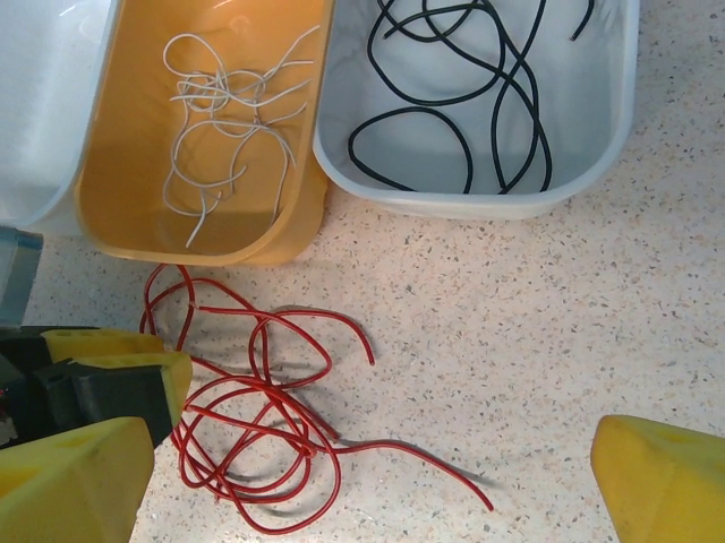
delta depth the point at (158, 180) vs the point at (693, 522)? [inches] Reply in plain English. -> Just about 10.7 inches.
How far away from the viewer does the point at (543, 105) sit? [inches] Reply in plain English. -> I'd estimate 10.9 inches.
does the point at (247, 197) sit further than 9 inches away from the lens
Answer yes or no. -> Yes.
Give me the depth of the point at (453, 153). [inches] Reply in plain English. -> That's 11.3 inches.
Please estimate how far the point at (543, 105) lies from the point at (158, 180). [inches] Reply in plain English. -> Around 11.0 inches, point to point.
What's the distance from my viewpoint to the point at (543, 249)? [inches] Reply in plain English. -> The depth is 10.5 inches.
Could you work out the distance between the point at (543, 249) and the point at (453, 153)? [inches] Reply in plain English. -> Looks like 3.3 inches.
